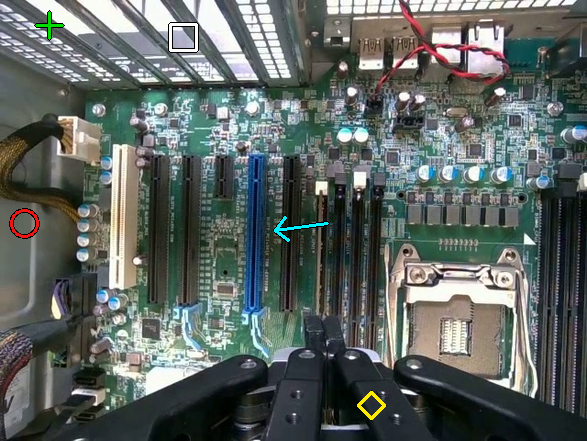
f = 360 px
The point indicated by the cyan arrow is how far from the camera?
21.7 cm
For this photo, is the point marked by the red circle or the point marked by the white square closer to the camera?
The point marked by the white square
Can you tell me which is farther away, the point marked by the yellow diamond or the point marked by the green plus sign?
The point marked by the green plus sign
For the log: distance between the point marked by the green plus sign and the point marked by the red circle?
10.5 cm
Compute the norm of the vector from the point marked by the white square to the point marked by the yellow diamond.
16.6 cm
